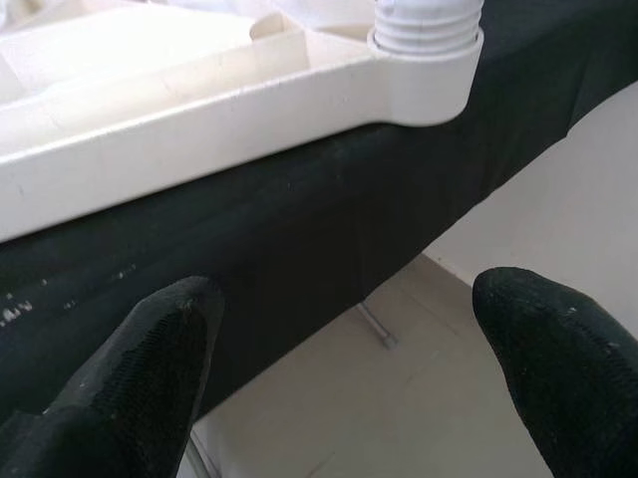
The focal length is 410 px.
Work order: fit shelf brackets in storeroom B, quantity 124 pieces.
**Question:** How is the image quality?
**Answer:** Somewhat soft and slightly grainy.

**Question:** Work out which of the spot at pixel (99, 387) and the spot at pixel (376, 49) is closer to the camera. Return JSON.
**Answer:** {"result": "spot at pixel (99, 387)"}

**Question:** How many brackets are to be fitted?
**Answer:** The work order calls for 124 shelf brackets.

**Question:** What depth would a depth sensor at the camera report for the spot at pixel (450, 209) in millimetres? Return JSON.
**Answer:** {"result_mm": 315}

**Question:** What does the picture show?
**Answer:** Two dark gripper fingers are in front of a black surface, with a white plastic piece with a ribbed round part at its corner above and a pale floor below.

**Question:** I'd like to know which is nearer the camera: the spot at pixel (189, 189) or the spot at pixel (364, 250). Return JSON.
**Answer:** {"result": "spot at pixel (189, 189)"}

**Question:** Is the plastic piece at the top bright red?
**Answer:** No, the plastic piece at the top is white or cream.

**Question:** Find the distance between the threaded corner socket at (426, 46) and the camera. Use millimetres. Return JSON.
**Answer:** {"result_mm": 206}

